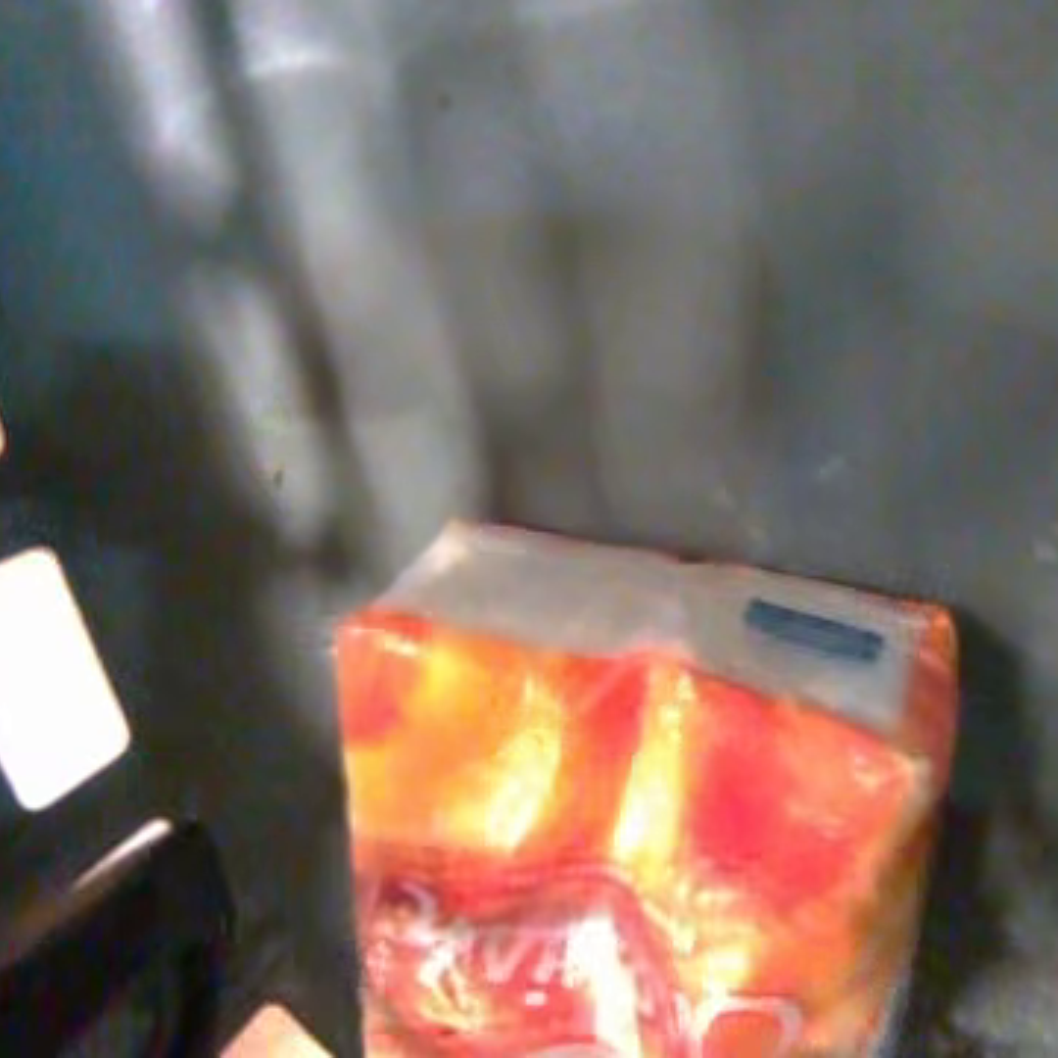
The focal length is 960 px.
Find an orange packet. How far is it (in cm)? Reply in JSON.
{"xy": [645, 839], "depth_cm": 8.0}
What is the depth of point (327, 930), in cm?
12.3
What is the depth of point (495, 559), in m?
0.093
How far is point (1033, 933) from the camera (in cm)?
10.0
